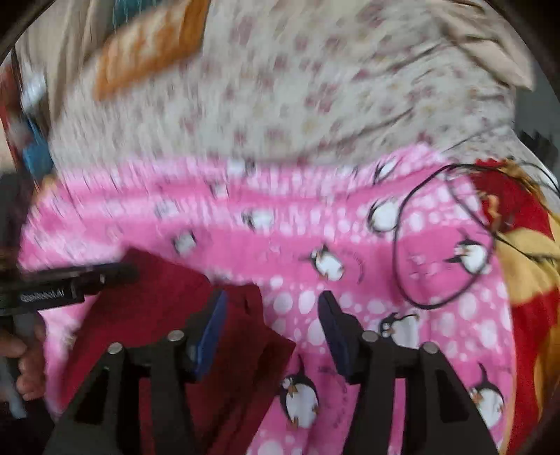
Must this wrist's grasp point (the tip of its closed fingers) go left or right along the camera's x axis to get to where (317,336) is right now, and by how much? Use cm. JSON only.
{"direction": "right", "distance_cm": 3.8}

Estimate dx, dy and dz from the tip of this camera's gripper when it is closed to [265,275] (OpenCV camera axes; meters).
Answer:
(-0.006, 0.000, 0.086)

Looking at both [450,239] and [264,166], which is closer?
[450,239]

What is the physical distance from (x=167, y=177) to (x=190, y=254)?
8.01 inches

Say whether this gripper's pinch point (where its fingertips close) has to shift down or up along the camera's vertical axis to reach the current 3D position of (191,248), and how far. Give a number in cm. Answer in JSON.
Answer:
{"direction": "up", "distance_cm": 2.5}

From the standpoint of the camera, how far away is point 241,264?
0.767 feet

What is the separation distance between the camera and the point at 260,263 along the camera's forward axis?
23.0cm

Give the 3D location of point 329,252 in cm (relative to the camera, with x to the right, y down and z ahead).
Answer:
(6.6, 1.5, 23.1)

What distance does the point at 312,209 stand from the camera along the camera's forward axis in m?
0.300

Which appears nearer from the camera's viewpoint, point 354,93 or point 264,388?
point 264,388

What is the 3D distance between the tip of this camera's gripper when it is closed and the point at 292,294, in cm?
6.7

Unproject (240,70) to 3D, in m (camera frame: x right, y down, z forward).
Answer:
(-0.056, -0.321, 0.312)

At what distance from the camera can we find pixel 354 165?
0.303 metres

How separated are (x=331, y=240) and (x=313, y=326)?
0.113 metres

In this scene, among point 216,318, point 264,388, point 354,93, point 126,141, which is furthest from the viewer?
point 126,141

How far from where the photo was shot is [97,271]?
126 mm

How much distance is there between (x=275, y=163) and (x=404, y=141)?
0.717 feet

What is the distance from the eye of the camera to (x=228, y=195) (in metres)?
0.352

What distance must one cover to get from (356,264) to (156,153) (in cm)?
43.0

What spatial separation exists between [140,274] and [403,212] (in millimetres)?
288

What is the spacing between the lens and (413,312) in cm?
15.9

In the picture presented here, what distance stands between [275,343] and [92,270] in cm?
15.2

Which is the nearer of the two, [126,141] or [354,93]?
[354,93]

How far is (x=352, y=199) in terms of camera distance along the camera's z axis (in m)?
0.287

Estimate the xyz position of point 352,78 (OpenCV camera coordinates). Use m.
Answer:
(0.145, -0.285, 0.280)

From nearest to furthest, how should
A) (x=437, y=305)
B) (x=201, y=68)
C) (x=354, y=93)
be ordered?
(x=437, y=305) < (x=354, y=93) < (x=201, y=68)

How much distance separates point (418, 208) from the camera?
7.90 inches
